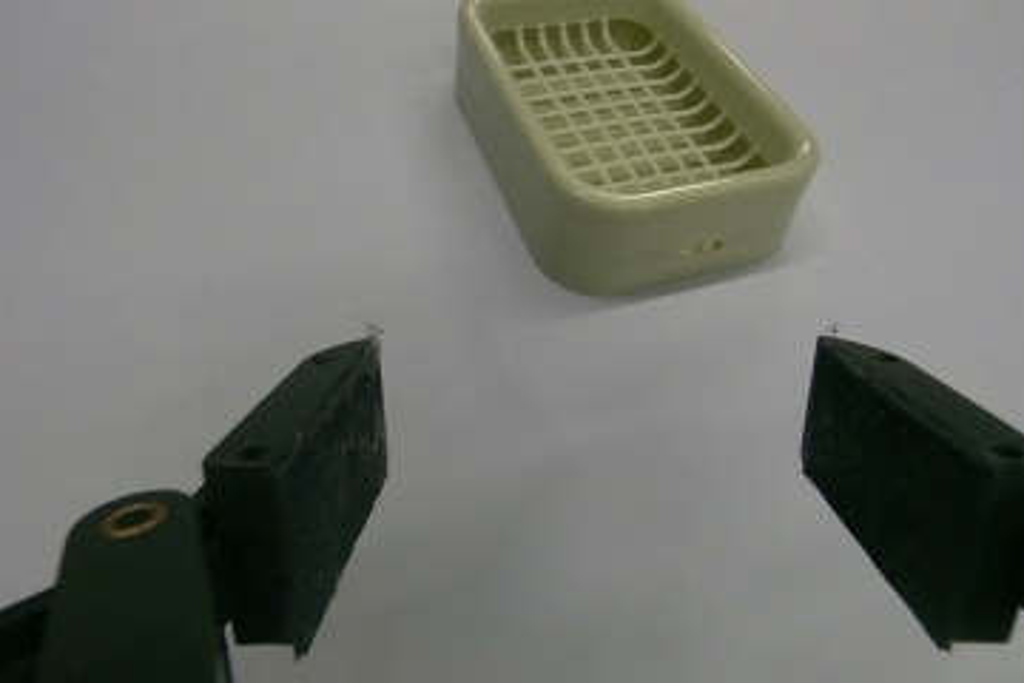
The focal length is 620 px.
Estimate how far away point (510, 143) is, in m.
0.187
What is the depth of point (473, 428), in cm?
15.3
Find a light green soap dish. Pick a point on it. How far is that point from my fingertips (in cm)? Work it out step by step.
Where the fingertips would meet: pixel (584, 382), depth ≈ 11.4 cm
Light green soap dish: pixel (649, 152), depth ≈ 20.4 cm
Forward = object depth − fingertip depth = 20.4 − 11.4 = 9.0 cm
Right of the fingertips ≈ 2.9 cm
Down from the fingertips ≈ -7.0 cm
Distance = √(forward² + right² + down²) = √(9.0² + 2.9² + (-7.0)²) = 11.8 cm
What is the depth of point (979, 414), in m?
0.074
